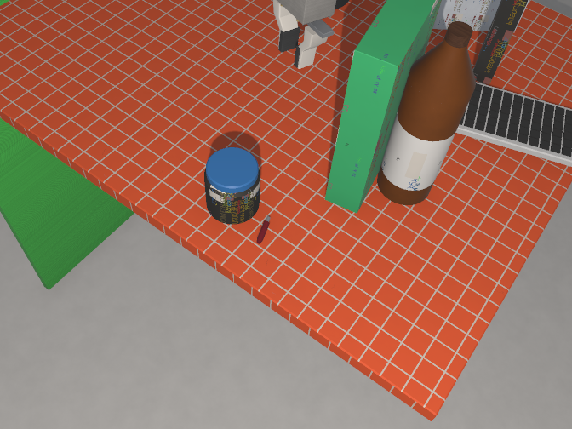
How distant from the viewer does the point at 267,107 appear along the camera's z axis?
106.2cm

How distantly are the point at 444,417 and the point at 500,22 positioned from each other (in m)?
1.114

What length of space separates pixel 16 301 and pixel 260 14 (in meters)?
1.156

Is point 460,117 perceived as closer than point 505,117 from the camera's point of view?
Yes

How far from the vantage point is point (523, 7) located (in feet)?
3.238

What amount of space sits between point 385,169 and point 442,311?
0.760 ft

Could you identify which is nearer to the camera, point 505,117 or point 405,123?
point 405,123

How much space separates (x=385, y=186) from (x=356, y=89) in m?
0.242

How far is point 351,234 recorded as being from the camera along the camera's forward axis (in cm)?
92.5

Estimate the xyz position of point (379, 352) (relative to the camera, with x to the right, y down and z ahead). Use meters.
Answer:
(0.127, 0.188, 0.820)

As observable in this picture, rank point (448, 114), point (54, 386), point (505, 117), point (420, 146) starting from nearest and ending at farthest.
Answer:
point (448, 114) → point (420, 146) → point (505, 117) → point (54, 386)

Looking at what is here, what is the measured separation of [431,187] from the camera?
0.954 metres

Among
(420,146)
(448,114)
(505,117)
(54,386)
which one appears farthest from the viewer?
(54,386)

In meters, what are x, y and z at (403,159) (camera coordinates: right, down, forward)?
(0.171, -0.080, 0.882)

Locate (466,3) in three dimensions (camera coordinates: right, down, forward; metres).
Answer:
(0.348, -0.407, 1.161)

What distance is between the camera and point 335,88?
1.098m

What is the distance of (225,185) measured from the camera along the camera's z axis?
844 mm

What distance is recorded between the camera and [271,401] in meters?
1.679

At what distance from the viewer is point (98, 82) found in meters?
1.070

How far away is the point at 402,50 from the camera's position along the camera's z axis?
71.2 cm

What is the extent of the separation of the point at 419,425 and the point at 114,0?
1314mm

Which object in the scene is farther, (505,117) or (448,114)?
(505,117)

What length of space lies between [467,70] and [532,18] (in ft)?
2.011
